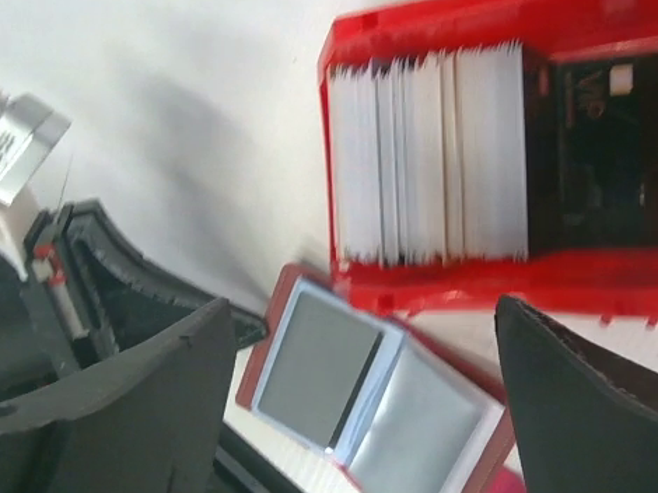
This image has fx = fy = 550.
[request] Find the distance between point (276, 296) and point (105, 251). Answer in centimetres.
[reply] 10.3 centimetres
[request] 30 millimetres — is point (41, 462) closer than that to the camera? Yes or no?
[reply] no
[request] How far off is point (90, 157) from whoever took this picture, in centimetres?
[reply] 42.4 centimetres
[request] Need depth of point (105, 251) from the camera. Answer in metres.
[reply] 0.275 metres
